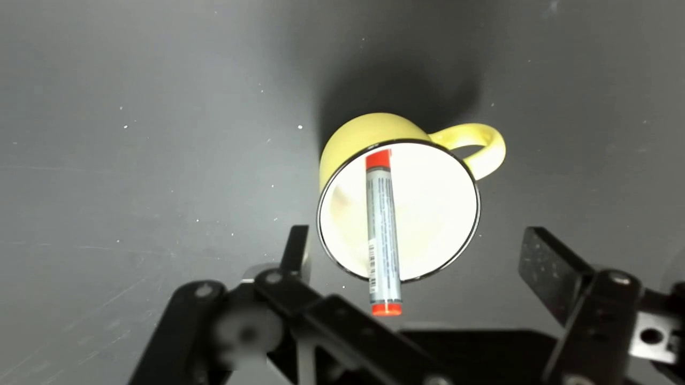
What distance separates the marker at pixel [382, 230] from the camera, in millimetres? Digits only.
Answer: 243
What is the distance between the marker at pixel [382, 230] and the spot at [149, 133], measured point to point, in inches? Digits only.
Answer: 7.1
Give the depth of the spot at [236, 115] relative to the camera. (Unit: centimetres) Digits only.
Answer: 28.1
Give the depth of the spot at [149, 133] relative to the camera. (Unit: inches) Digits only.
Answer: 11.1
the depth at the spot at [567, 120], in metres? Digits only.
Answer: 0.308
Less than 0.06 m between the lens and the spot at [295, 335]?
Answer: no
